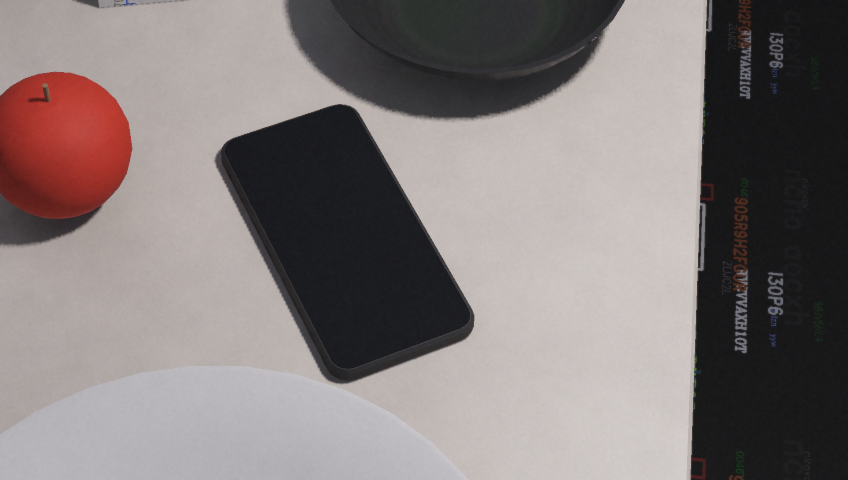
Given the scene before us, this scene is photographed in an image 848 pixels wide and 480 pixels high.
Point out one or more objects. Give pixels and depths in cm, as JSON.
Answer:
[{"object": "phone", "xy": [346, 242], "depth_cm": 88.9}]

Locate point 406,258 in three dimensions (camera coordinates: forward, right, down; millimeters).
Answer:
(884, -8, 9)

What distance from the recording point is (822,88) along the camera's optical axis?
1.914 meters

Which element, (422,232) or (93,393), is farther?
(422,232)

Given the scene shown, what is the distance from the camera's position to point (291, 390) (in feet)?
2.695

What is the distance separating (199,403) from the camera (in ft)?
2.693

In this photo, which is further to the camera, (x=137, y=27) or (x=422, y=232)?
(x=137, y=27)

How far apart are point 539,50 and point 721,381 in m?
0.792

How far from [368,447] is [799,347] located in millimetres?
983

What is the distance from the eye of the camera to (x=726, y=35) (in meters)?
1.955

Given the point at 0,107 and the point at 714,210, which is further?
the point at 714,210

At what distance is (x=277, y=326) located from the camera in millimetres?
869

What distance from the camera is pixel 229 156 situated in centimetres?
91.9

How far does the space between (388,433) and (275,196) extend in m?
0.151

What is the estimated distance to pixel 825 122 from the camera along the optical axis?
188.6 cm

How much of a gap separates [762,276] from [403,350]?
0.973 meters

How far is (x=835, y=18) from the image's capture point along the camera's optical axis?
6.474 feet

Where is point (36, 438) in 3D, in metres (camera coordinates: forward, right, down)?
(0.805, -0.165, 0.085)
